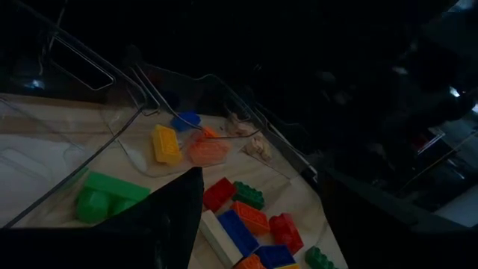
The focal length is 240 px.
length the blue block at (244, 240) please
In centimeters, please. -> Approximately 6.6 centimeters.
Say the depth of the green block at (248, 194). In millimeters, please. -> That's 429 millimeters.
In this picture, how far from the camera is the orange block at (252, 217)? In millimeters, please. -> It's about 387 millimeters away.
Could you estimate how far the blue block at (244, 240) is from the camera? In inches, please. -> The blue block at (244, 240) sits about 13.2 inches away.
